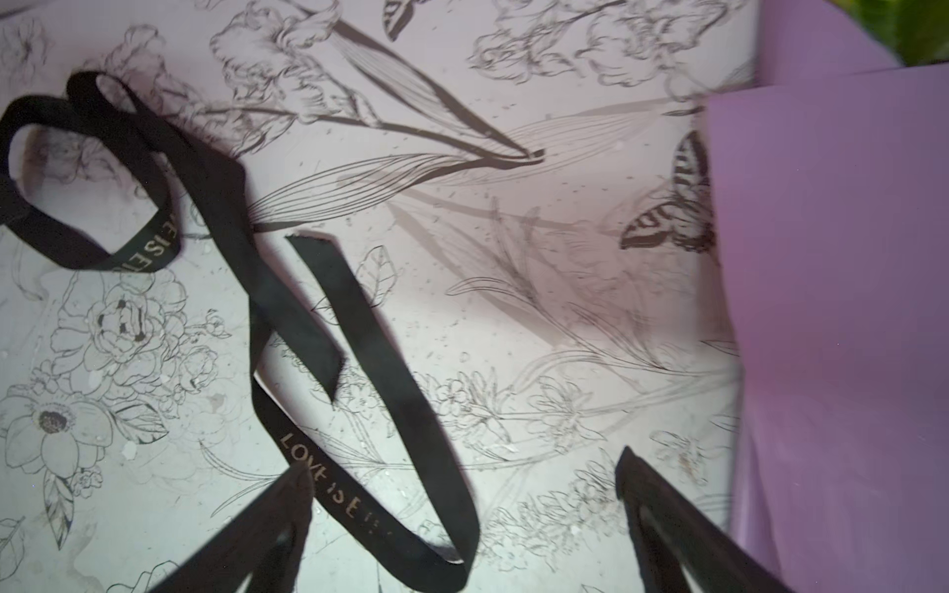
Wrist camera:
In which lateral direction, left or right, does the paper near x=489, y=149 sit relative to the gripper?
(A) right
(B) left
A
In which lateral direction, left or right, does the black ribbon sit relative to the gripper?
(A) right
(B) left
B
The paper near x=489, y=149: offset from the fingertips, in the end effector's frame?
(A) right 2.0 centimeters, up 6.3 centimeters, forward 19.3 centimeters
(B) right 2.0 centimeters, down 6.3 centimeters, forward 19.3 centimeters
A
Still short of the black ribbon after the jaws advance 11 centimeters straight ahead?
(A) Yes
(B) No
A
